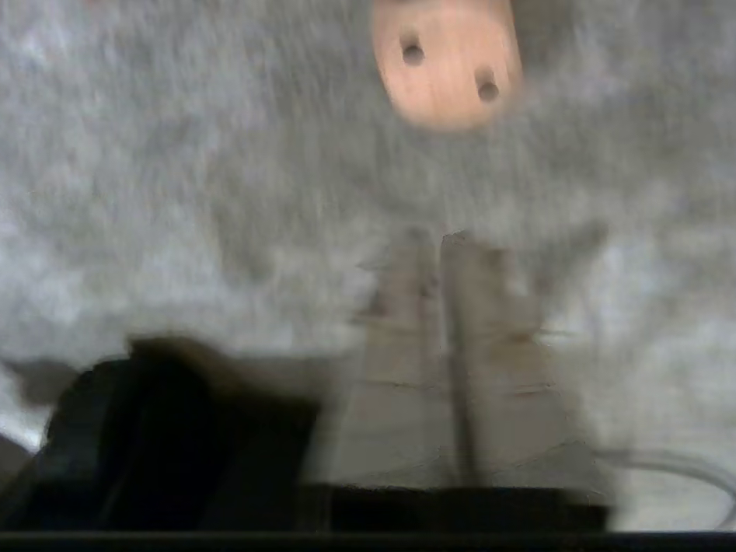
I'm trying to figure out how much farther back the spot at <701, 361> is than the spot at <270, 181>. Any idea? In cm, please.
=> roughly 6.4 centimetres
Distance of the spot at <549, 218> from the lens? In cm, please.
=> roughly 28.9 centimetres
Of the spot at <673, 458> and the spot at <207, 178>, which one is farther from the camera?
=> the spot at <673, 458>
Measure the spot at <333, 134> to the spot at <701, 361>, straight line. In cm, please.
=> roughly 31.5 centimetres
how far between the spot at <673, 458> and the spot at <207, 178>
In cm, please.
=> roughly 49.1 centimetres
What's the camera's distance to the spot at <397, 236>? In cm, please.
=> roughly 31.5 centimetres
